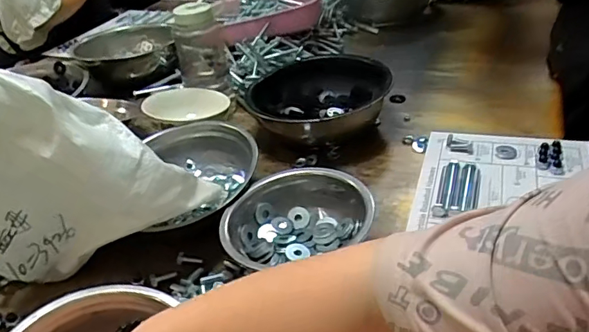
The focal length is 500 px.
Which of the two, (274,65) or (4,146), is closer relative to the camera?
(4,146)

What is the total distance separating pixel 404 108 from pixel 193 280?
0.515 m

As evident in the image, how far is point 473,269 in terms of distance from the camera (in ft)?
0.815

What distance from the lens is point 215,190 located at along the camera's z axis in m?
0.599

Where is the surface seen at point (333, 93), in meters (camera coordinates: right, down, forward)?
(0.074, -0.137, 0.940)

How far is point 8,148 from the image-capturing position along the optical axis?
466 millimetres

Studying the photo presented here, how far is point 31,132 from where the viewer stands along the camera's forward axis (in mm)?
464

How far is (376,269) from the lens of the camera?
288mm

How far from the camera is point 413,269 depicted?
10.60 inches

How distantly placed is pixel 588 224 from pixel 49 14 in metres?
1.383

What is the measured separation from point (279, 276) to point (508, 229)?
146 mm

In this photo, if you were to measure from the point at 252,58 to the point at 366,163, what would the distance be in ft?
1.308

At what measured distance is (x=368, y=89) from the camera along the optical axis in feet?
3.048

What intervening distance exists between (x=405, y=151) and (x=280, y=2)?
0.629 metres

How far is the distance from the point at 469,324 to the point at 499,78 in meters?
0.878

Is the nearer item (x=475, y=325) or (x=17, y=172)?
(x=475, y=325)

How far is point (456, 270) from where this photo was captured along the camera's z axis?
25.6 cm

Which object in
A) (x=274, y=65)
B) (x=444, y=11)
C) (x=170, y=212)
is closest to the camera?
(x=170, y=212)

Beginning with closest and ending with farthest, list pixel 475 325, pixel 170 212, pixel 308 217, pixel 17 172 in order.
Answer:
pixel 475 325 → pixel 17 172 → pixel 170 212 → pixel 308 217

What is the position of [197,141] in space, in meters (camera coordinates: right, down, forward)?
(-0.149, -0.037, 0.765)

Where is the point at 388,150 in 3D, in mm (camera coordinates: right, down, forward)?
(149, -24, 783)

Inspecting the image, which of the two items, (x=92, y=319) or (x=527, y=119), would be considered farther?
(x=527, y=119)

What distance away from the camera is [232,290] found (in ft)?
1.120
